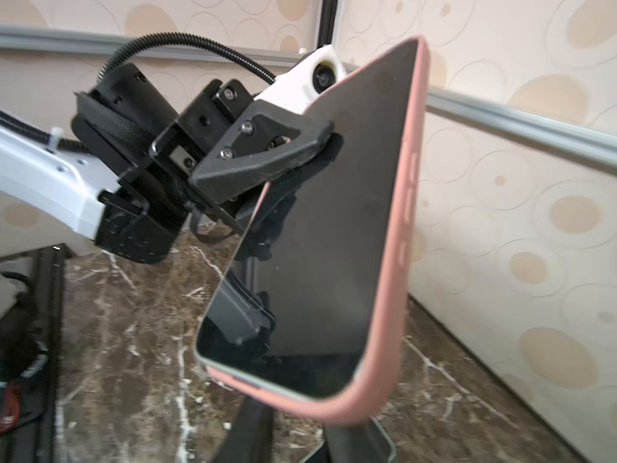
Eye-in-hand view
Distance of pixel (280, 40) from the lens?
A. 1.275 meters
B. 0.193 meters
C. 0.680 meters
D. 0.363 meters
C
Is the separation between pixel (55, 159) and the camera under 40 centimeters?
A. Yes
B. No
A
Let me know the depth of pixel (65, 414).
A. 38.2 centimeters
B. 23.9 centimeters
A
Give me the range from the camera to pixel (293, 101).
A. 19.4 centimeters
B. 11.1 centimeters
A
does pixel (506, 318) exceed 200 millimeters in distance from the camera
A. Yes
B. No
A
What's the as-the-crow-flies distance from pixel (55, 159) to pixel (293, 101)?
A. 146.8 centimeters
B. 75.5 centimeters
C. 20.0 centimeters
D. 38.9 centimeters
C
